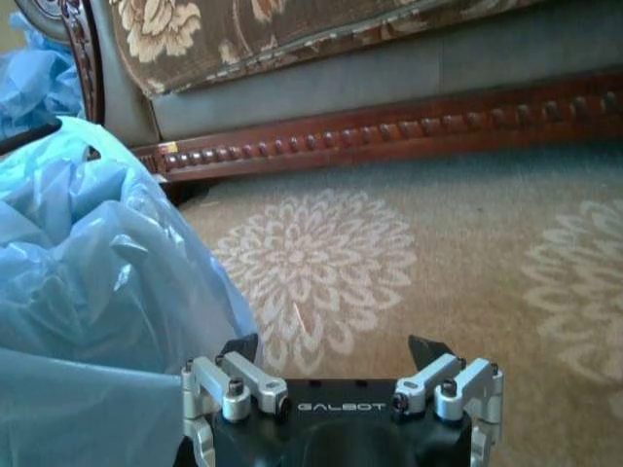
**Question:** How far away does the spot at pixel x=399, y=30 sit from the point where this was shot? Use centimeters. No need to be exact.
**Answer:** 50 cm or so.

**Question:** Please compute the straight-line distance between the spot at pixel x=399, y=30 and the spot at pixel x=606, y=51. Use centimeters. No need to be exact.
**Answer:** Estimated: 32 cm.

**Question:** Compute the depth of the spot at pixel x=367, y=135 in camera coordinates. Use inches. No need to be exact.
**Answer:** 25 in, roughly.

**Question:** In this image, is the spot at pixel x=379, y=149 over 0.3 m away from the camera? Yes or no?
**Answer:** Yes.

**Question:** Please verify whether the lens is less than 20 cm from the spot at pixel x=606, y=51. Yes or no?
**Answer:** No.

